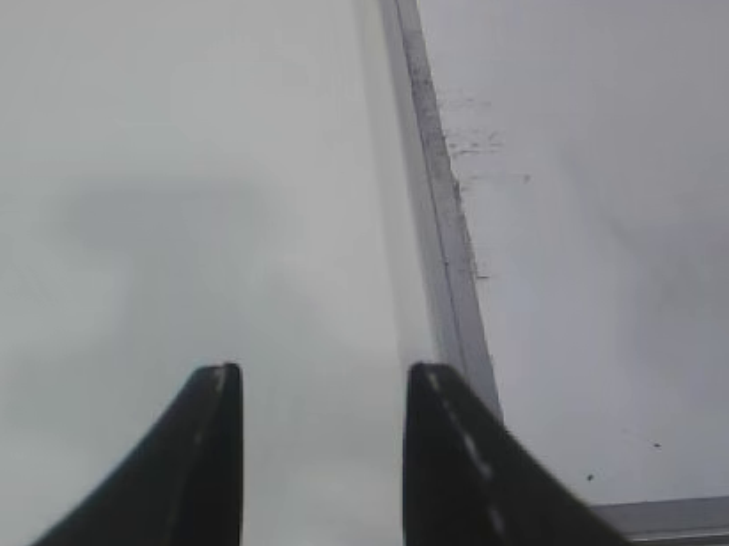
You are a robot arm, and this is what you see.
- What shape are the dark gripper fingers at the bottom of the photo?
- Tapered, with narrow blunt tips
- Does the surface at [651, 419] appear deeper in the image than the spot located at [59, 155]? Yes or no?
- No
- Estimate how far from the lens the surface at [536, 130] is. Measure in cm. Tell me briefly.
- Maybe 40.8 cm.
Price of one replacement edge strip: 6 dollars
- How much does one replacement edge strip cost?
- One replacement edge strip costs 6 dollars.
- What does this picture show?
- Two dark gripper fingers reach in from the bottom over smooth, pale surfaces divided by a scuffed grey strip.
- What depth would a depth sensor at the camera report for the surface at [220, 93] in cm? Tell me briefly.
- It's 43.7 cm away.
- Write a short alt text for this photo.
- A dark two-fingered gripper above a plain whitish surface with a worn grey strip.
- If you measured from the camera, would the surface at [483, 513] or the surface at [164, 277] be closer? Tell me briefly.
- Pretty sure it's the surface at [483, 513].
